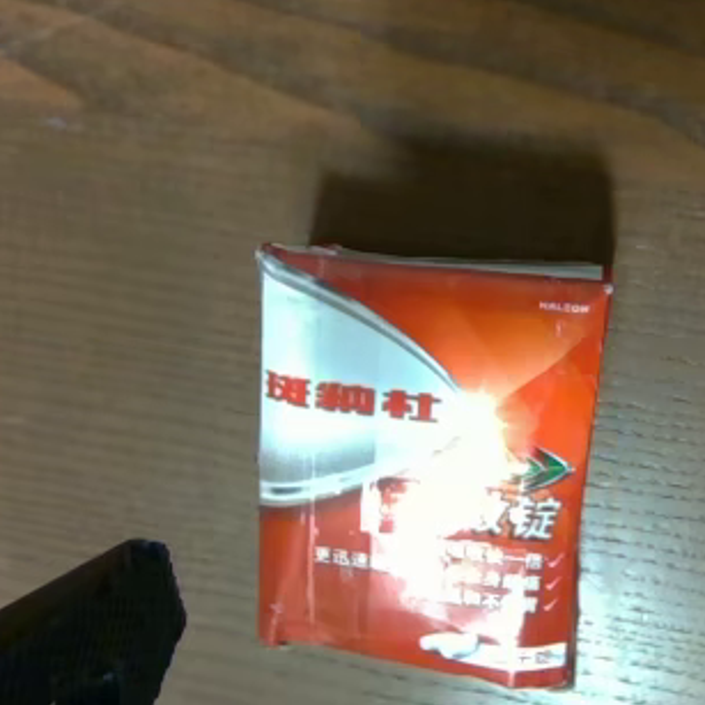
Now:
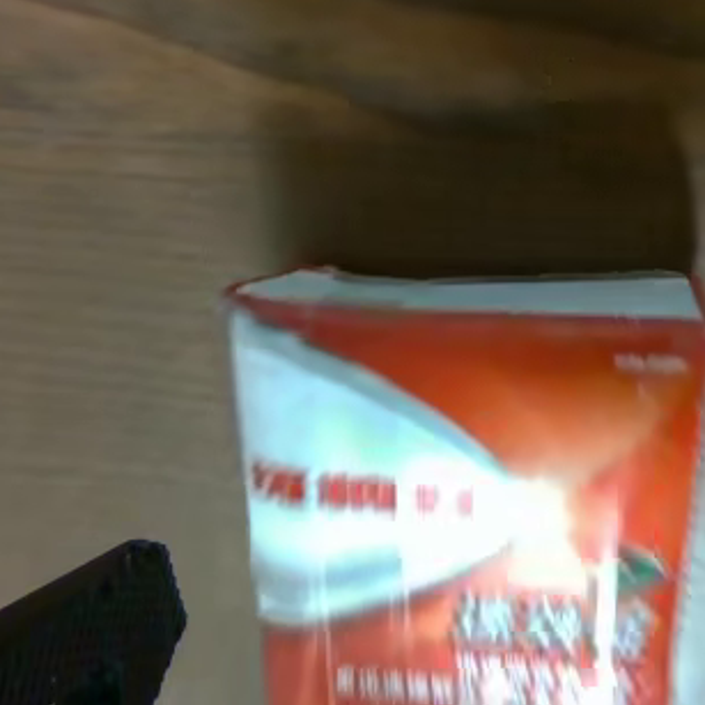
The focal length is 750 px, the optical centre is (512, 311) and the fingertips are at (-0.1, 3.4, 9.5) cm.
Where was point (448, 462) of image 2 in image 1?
[414, 377]
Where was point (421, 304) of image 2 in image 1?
[405, 262]
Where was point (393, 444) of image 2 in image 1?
[376, 361]
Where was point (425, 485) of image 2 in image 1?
[396, 394]
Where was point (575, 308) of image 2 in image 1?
[515, 270]
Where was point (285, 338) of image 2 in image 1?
[303, 278]
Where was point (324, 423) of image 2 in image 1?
[326, 343]
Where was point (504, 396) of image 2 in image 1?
[458, 328]
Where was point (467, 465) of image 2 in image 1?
[428, 379]
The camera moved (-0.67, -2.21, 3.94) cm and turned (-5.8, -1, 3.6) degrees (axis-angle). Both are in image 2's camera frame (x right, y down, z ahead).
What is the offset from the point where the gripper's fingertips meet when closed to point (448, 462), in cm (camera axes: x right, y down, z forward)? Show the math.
Same point in image 1: (414, 377)
Lens distortion: small
Corrected for the turn = (414, 377) rotated by (5.8, 1, -3.6) degrees = (430, 306)
Shift in y = 306 − 462 = -156 px
Pixels from centre = 306 − 311 = -5 px
Depth = (focal length × move down − pixels from centre × move ahead) / shift = (750 × (-2.21) − (-5) × 3.94) / (-156) = (-1657.5 − (-19.7)) / (-156) = -1637.8 / (-156) = 10.5 cm
Right of the camera = (x − centre x) × depth / focal length = (448 − 512) × 10.5 / 750 = -0.9 cm
Down from the camera = (y − centre y) × depth / focal length = (462 − 311) × 10.5 / 750 = 2.1 cm
From the fingertips = (right, down, depth) − fingertips = (-0.9, 2.1, 10.5) − (-0.1, 3.4, 9.5) = (-0.8, -1.3, 1.0) cm
Would closing now pinch that exact spot? maybe
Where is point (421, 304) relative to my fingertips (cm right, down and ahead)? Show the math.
Same point in image 1: (405, 262)
Lens distortion: small
Corrected for the turn = (405, 262) rotated by (5.8, 1, -3.6) degrees = (412, 192)
Shift in y = 192 − 304 = -112 px
Pixels from centre = 192 − 311 = -119 px
Depth = (focal length × move down − pixels from centre × move ahead) / shift = (750 × (-2.21) − (-119) × 3.94) / (-112) = (-1657.5 − (-468.86)) / (-112) = -1188.64 / (-112) = 10.6 cm
Right of the camera = (x − centre x) × depth / focal length = (421 − 512) × 10.6 / 750 = -1.3 cm
Down from the camera = (y − centre y) × depth / focal length = (304 − 311) × 10.6 / 750 = -0.1 cm
From the fingertips = (right, down, depth) − fingertips = (-1.3, -0.1, 10.6) − (-0.1, 3.4, 9.5) = (-1.2, -3.5, 1.1) cm
Would closing now pinch that exact spot? no
